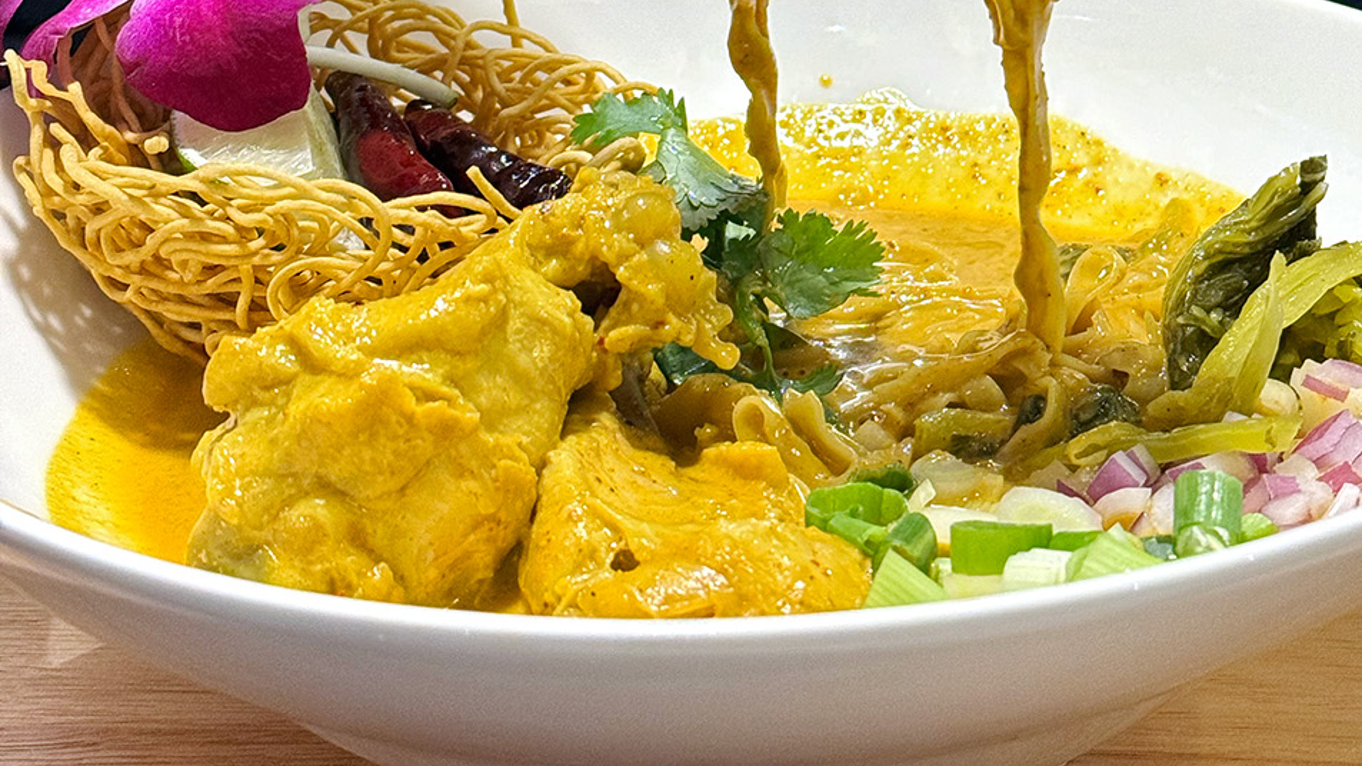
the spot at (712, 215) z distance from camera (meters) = 0.491
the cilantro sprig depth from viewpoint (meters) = 0.497
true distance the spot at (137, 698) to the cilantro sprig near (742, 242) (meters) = 0.119
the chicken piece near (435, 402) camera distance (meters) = 0.420
